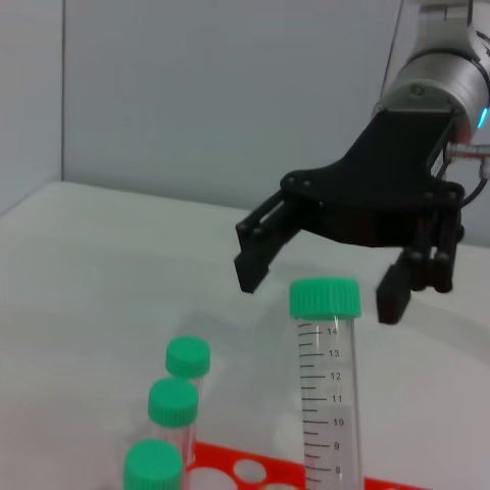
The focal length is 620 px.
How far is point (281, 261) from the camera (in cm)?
67.4
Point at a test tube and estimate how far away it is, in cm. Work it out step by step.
Pixel: (152, 464)
Edges: (125, 464), (182, 464)
Span in the image = 182 − 125 = 57 px
Physical span ≈ 2.0 cm
Distance from the camera = focal length × physical span / span in the image = 620 × 2.0 / 57 = 21.8 cm
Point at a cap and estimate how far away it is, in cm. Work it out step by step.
Pixel: (173, 395)
Edges: (171, 428), (175, 378)
Span in the image = √((175 − 171)² + (428 − 378)²) = 50 px
Physical span ≈ 2.1 cm
Distance from the camera = focal length × physical span / span in the image = 620 × 2.1 / 50 = 26.0 cm
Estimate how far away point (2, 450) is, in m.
0.38
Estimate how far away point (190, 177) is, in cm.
82.8
